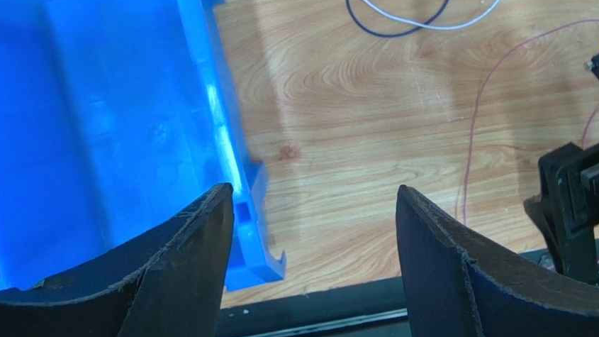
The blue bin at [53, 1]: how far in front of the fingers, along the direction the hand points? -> About 207 millimeters.
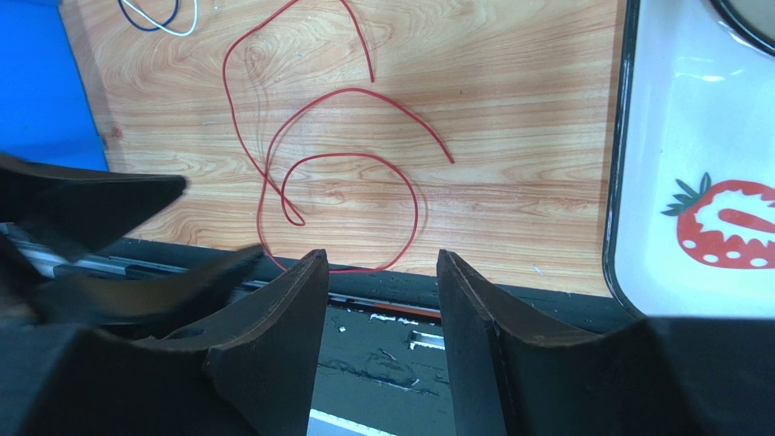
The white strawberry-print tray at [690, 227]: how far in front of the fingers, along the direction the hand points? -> About 43 millimeters.
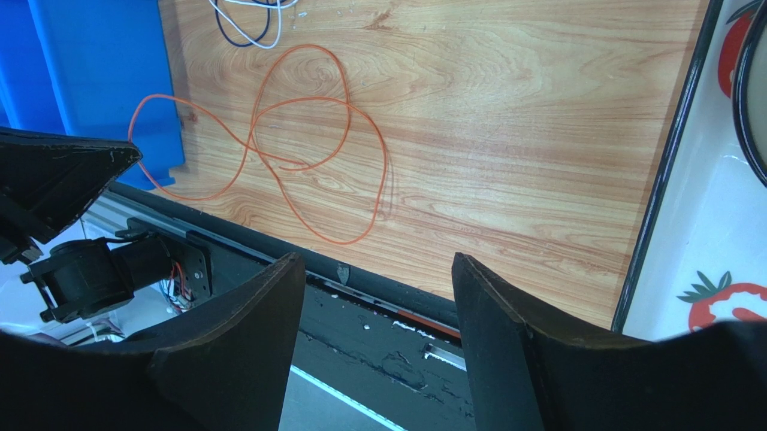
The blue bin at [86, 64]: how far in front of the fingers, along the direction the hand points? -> About 255 millimeters.
